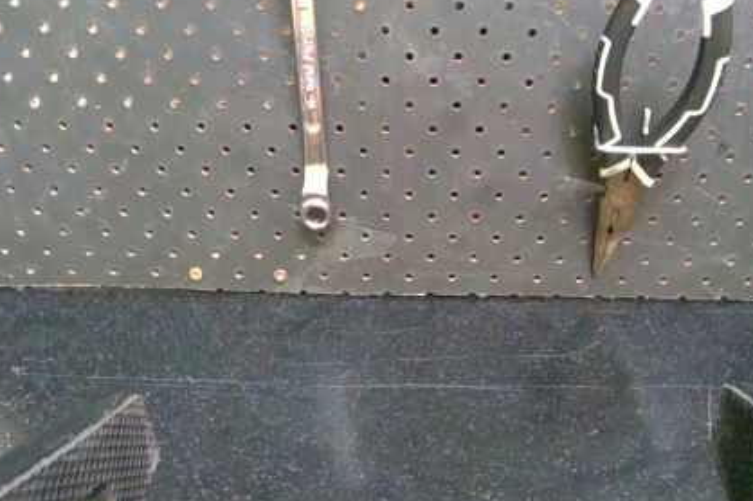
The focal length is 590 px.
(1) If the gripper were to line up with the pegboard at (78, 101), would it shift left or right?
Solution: Left.
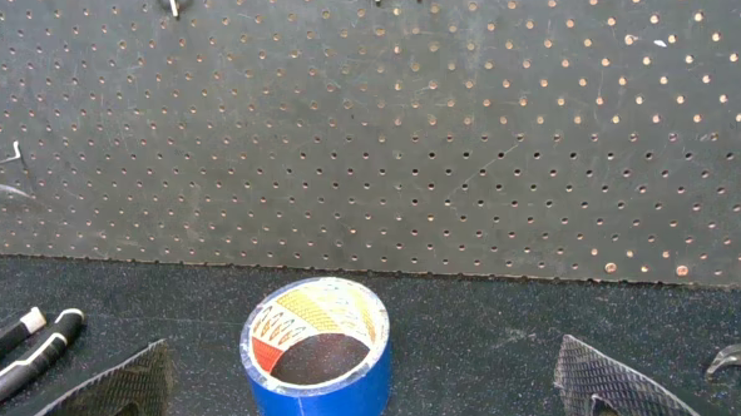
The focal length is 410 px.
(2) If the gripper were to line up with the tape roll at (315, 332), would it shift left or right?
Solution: Left.
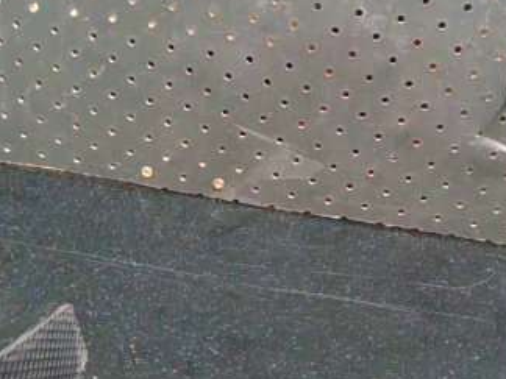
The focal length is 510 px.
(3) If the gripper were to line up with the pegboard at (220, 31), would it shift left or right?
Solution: Left.
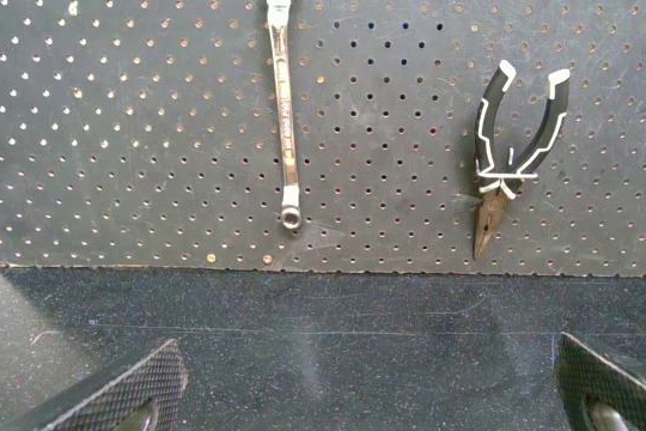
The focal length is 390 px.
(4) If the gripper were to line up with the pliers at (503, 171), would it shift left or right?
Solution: Right.
